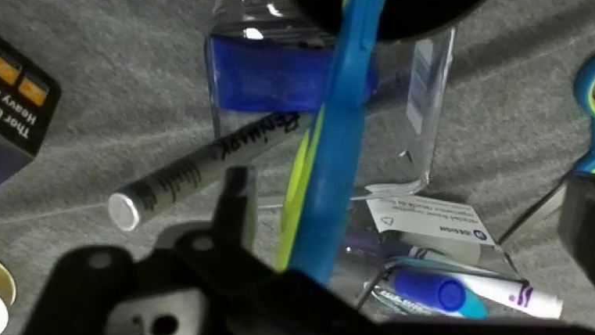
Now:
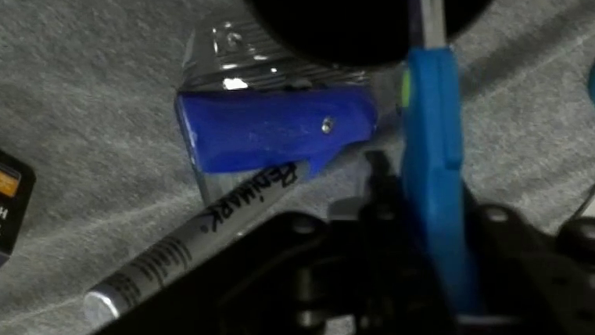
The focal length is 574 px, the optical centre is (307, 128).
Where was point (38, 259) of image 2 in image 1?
[51, 167]
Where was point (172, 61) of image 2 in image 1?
[200, 4]
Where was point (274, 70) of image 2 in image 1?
[290, 26]
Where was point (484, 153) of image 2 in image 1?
[469, 131]
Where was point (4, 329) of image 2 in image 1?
[10, 226]
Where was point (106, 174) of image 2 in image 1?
[125, 98]
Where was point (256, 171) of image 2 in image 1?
[263, 114]
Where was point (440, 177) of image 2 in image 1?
moved
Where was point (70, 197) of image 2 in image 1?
[89, 115]
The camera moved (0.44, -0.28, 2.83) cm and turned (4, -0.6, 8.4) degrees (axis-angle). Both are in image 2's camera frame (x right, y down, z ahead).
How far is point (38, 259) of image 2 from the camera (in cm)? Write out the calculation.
Match in image 1: (51, 167)
Lens distortion: small
Without the rotation = (51, 167) rotated by (-4, 0.6, -8.4) degrees = (67, 244)
Disparity in x = 67 − 38 = 29 px
Pixels from centre = 67 − 307 = -240 px
Depth = (focal length × move right − pixels from centre × move ahead) / disparity = (574 × 0.44 − (-240) × 2.83) / 29 = (252.56 − (-679.2)) / 29 = 931.76 / 29 = 32.1 cm
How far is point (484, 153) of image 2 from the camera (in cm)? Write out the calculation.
Match in image 1: (469, 131)
Lens distortion: small
Without the rotation = (469, 131) rotated by (-4, 0.6, -8.4) degrees = (477, 147)
Disparity in x = 477 − 484 = -7 px, too small to triangulate
Depth ≈ 34.0 cm
